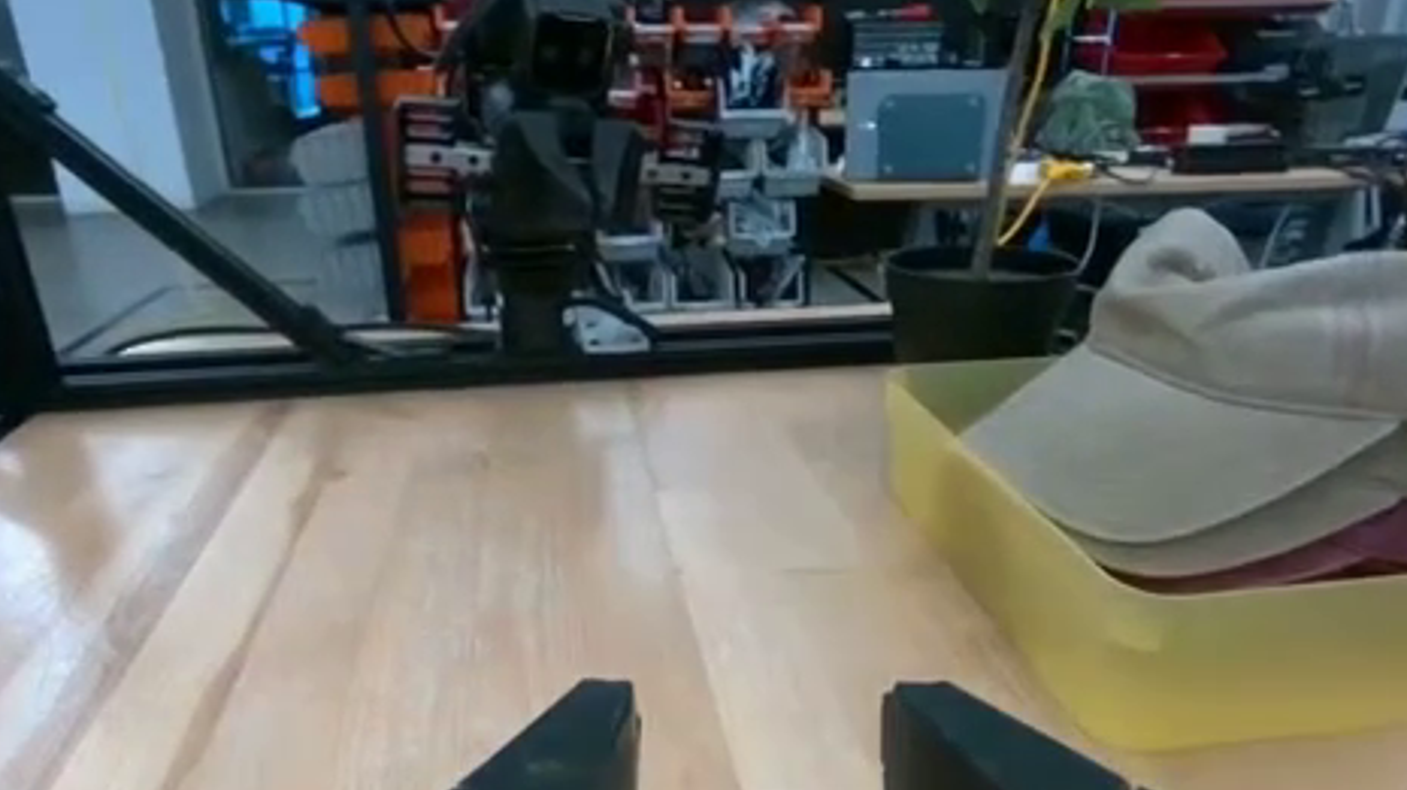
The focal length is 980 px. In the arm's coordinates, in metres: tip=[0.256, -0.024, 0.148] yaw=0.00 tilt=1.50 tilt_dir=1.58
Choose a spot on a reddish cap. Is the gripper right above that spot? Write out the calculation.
Reddish cap: at (1402, 543)
Going straight down, the gripper lands: below the image
Offset right in the image ~ 0.265 m
Offset up in the image ~ 0.246 m
Image right, in the arm's axes = (cos(yaw), sin(yaw)) = (cos(0.00), sin(0.00)) = (1.000, 0.000)
Image up, in the arm's axes = (-sin(yaw), cos(yaw)) = (0.000, 1.000)
Move = offset right * image right + offset up * image up = 0.265 * (1.000, 0.000) + 0.246 * (0.000, 1.000) = (0.265, 0.246) m
Goal = tip + move = (0.256, -0.024) + (0.265, 0.246) = (0.521, 0.222) m
Length of the move = sqrt(0.265**2 + 0.246**2) = 0.362 m
Lined up (within 0.02 m)? 0.362 >= 0.02, so no
